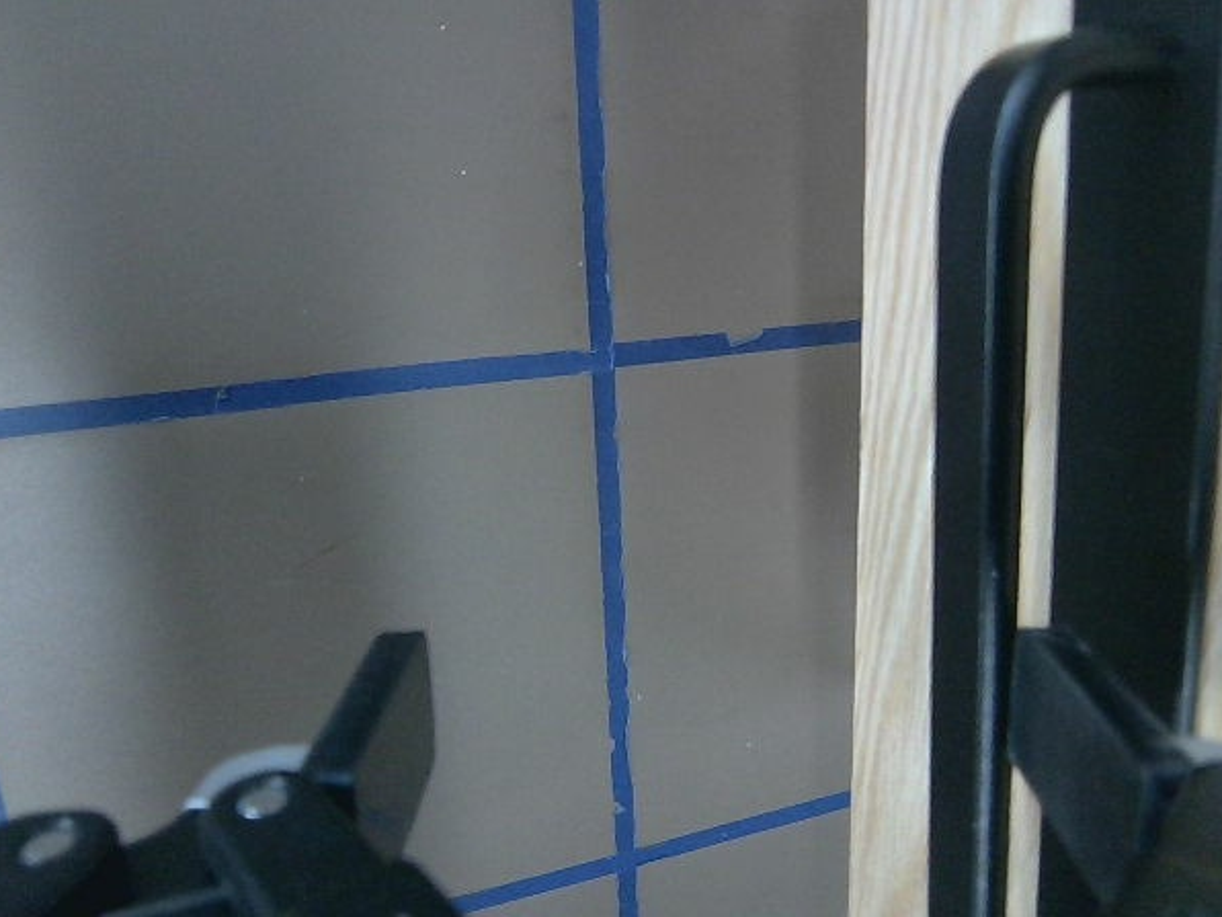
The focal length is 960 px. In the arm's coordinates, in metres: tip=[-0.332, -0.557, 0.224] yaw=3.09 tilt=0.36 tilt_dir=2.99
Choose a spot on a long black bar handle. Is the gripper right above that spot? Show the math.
Long black bar handle: pixel (997, 117)
Spot straight below the gripper: (485, 394)
Gap right in the picture ≈ 0.028 m
Gap up in the picture ≈ 0.084 m
Picture right, in the arm's axes = (cos(yaw), sin(yaw)) = (cos(3.09), sin(3.09)) = (-0.999, 0.052)
Picture up, in the arm's axes = (-sin(yaw), cos(yaw)) = (-0.052, -0.999)
Move = gap right × picture right + gap up × picture up = 0.028 × (-0.999, 0.052) + 0.084 × (-0.052, -0.999) = (-0.032, -0.082) m
New position = tip + move = (-0.332, -0.557) + (-0.032, -0.082) = (-0.364, -0.639) m
Distance to move = √((-0.032)² + (-0.082)²) = 0.088 m
Lined up (within 0.02 m)? 0.088 ≥ 0.02, so no
